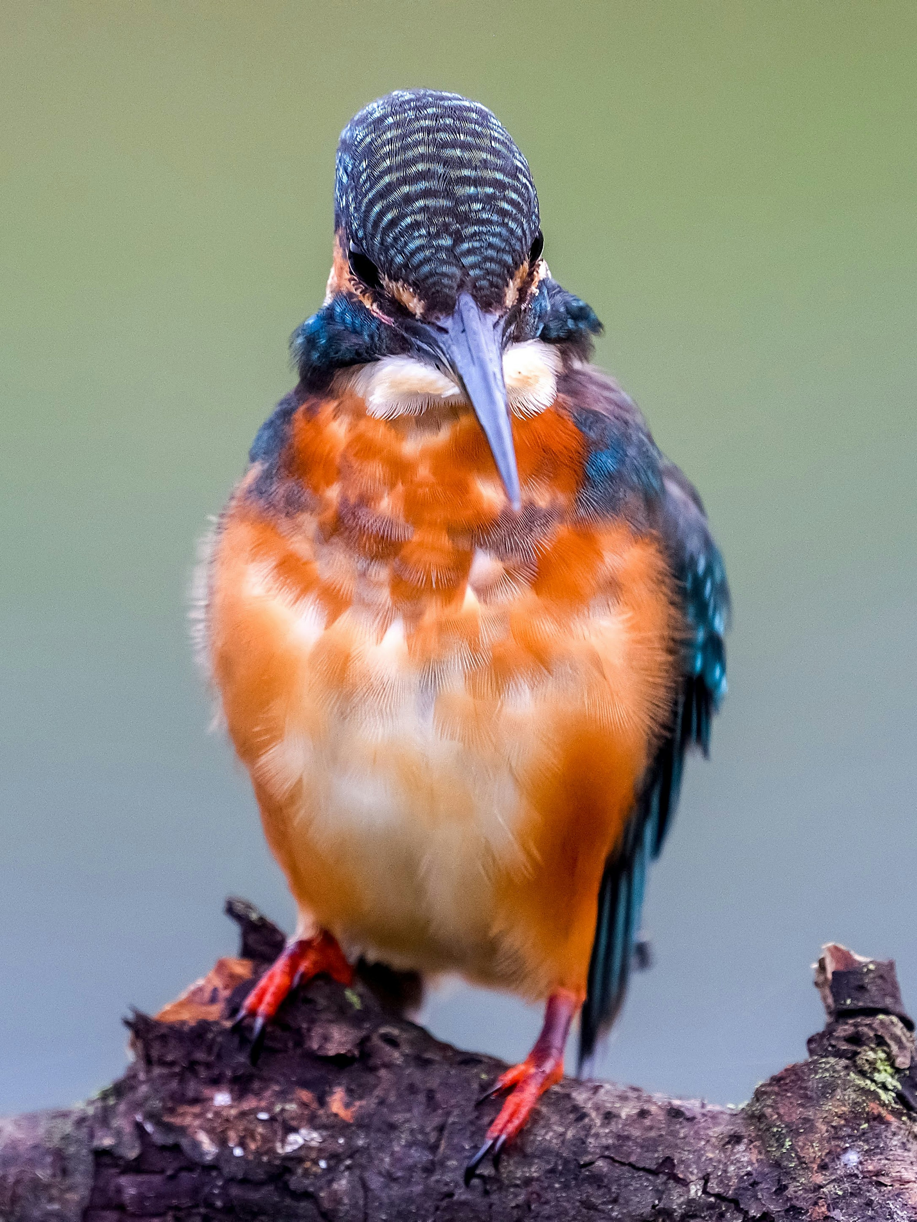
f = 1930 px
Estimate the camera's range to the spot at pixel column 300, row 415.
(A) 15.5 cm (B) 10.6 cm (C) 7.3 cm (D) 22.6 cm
D

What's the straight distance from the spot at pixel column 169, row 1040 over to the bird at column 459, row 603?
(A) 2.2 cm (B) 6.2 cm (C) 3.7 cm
B

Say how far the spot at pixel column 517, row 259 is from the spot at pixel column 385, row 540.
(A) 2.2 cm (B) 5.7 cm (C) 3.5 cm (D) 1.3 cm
C

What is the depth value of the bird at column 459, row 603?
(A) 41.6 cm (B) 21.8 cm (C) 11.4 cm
B

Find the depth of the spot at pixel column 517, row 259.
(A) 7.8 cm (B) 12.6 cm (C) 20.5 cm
C

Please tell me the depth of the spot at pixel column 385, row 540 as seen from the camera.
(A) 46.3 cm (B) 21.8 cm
B

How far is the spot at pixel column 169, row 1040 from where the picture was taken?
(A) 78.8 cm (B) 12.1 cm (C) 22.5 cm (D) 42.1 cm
C

